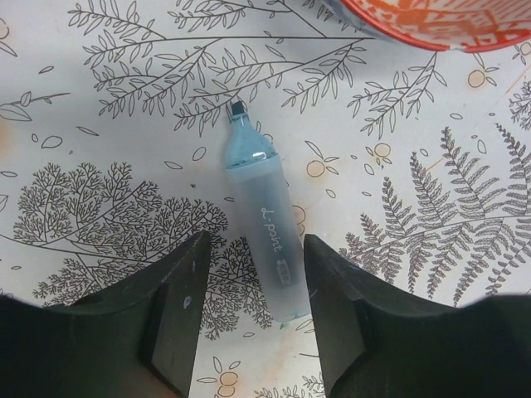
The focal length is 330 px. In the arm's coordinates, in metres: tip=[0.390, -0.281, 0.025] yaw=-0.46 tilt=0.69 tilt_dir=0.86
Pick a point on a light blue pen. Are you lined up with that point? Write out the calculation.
Light blue pen: pixel (253, 165)
Where the gripper would land if lowered vertically: (256, 241)
Gap right in the image ~ -0.002 m
Gap up in the image ~ 0.036 m
Image right, in the arm's axes = (cos(yaw), sin(yaw)) = (cos(-0.46), sin(-0.46)) = (0.896, -0.444)
Image up, in the arm's axes = (-sin(yaw), cos(yaw)) = (0.444, 0.896)
Move = gap right * image right + gap up * image up = -0.002 * (0.896, -0.444) + 0.036 * (0.444, 0.896) = (0.014, 0.033) m
Target = tip + move = (0.390, -0.281) + (0.014, 0.033) = (0.404, -0.248) m
Length of the move = sqrt(0.014**2 + 0.033**2) = 0.036 m
Lined up (within 0.02 m)? 0.036 >= 0.02, so no
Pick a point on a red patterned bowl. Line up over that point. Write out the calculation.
Red patterned bowl: pixel (437, 25)
Where the gripper would land if lowered vertically: (256, 241)
Gap right in the image ~ 0.061 m
Gap up in the image ~ 0.087 m
Image right, in the arm's axes = (cos(yaw), sin(yaw)) = (cos(-0.46), sin(-0.46)) = (0.896, -0.444)
Image up, in the arm's axes = (-sin(yaw), cos(yaw)) = (0.444, 0.896)
Move = gap right * image right + gap up * image up = 0.061 * (0.896, -0.444) + 0.087 * (0.444, 0.896) = (0.093, 0.051) m
Target = tip + move = (0.390, -0.281) + (0.093, 0.051) = (0.483, -0.230) m
Length of the move = sqrt(0.093**2 + 0.051**2) = 0.106 m
Lined up before moving (within 0.02 m)? 0.106 >= 0.02, so no
